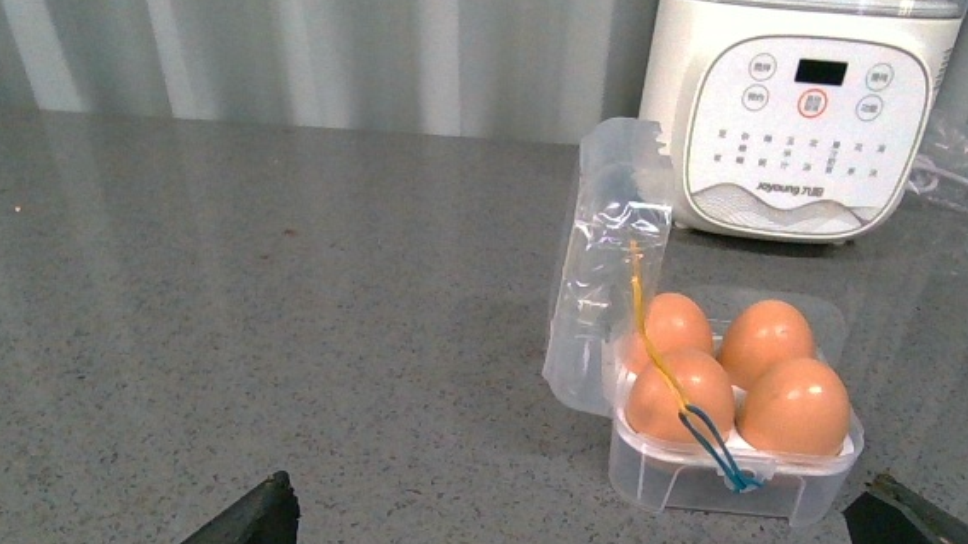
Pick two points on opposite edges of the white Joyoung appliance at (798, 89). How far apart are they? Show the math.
Physical size ≈ 19.9 cm
Edge pixels: (645, 89), (936, 89)
Size in the image = 936 - 645 = 291 px
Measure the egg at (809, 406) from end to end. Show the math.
Physical size ≈ 4.1 cm
Edge pixels: (742, 406), (849, 406)
Size in the image = 849 - 742 = 107 px
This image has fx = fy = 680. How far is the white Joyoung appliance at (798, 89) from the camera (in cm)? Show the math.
Distance from the camera = focal length * physical size / size in the image = 680 * 19.9 / 291 = 46.5 cm
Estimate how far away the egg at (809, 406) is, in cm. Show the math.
Distance from the camera = focal length * physical size / size in the image = 680 * 4.1 / 107 = 26.1 cm
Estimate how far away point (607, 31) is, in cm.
70.9
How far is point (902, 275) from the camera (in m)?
0.512
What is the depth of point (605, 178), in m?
0.246
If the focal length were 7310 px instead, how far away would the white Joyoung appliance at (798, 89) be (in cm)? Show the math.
Distance from the camera = focal length * physical size / size in the image = 7310 * 19.9 / 291 = 499.9 cm
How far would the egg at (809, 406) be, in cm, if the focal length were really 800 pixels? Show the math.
Distance from the camera = focal length * physical size / size in the image = 800 * 4.1 / 107 = 30.7 cm
